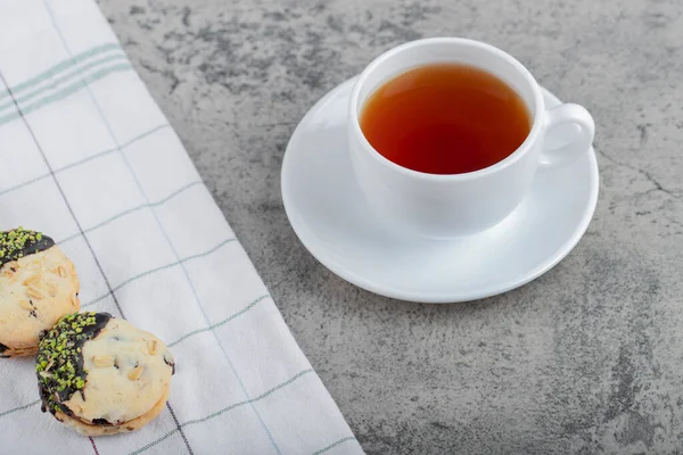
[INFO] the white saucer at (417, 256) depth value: 599 mm.
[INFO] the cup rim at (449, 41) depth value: 608 mm.
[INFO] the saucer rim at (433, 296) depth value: 582 mm.
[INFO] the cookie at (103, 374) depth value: 550 mm.
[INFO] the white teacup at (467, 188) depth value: 563 mm.
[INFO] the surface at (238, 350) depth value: 592 mm.
